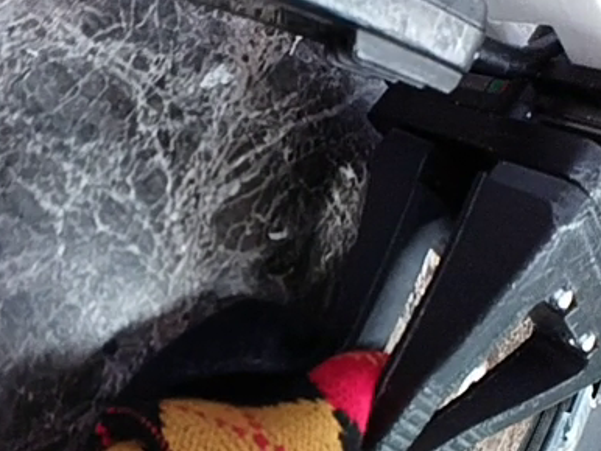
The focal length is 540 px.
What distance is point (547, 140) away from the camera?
0.094 metres

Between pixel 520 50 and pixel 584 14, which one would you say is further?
pixel 520 50

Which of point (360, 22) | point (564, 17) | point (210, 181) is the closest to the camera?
point (360, 22)

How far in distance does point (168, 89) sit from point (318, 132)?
0.046 meters

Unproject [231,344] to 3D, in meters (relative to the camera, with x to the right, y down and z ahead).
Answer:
(-0.015, 0.026, 0.112)

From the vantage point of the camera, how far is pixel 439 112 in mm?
118

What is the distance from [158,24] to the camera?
103mm

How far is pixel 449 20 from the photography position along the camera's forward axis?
0.236ft

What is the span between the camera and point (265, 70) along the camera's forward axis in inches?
4.94

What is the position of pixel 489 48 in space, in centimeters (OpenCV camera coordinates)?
(4.2, -3.7, 10.7)

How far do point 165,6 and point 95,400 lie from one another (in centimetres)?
8.3

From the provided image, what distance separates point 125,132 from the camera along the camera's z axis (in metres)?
0.099

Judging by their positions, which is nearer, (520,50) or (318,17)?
(318,17)

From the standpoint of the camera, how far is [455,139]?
111 millimetres

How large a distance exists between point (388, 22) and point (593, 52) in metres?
0.053

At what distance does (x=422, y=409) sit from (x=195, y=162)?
2.75 inches

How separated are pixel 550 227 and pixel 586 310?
0.028 m

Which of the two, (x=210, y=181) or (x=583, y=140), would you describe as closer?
(x=583, y=140)

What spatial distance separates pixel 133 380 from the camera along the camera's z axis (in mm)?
101

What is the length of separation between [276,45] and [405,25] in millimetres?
65

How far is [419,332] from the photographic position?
4.03 inches

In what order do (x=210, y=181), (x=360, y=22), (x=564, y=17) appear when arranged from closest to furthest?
(x=360, y=22), (x=564, y=17), (x=210, y=181)

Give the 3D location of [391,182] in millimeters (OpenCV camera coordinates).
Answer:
(21, -10, 121)
